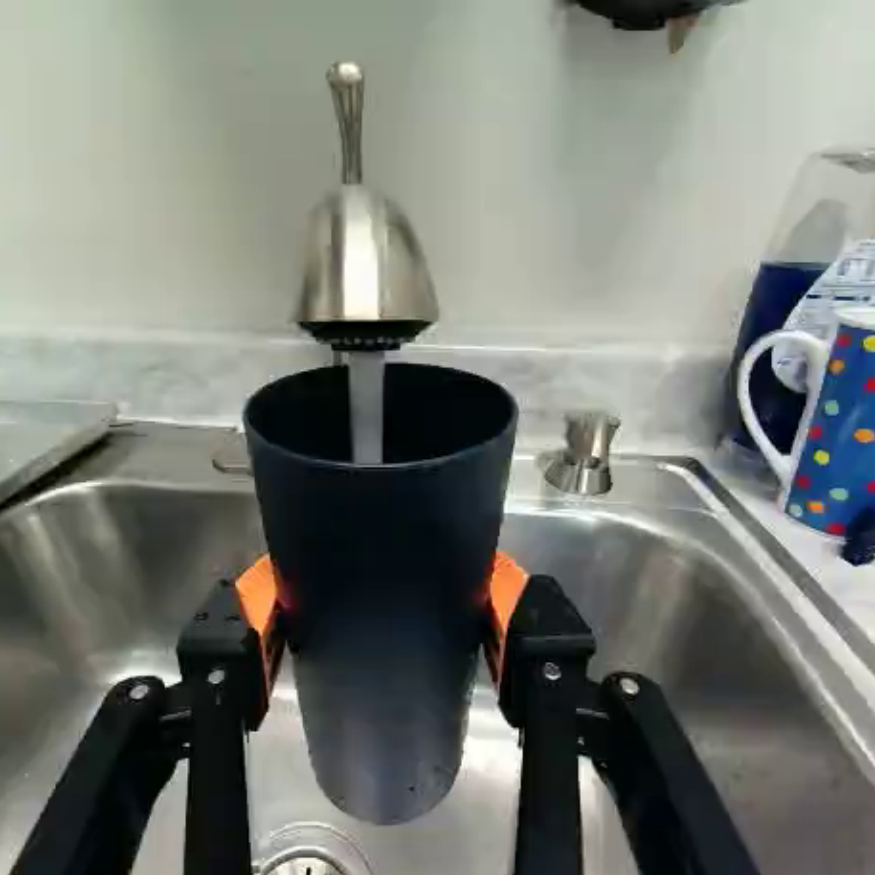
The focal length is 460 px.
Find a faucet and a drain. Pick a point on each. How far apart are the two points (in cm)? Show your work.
Faucet: pixel (577, 470), depth: about 37.7 cm
Drain: pixel (313, 872), depth: about 34.0 cm
Difference in the image plane: about 36.8 cm
Depth difference = 37.7 - 34.0 = 3.7 cm
Straight-line distance = sqrt(difference in the image plane^2 + depth difference^2) = sqrt(36.8^2 + 3.7^2) = 37.0 cm
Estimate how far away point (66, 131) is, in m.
0.407
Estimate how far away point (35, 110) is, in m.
0.401
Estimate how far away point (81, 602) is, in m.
0.422
